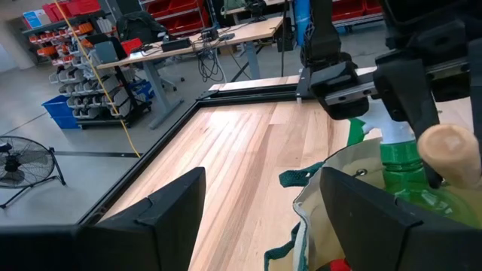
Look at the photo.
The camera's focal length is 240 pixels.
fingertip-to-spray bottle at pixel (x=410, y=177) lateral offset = right: 12.3 centimetres
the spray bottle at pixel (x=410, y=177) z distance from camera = 19.3 centimetres
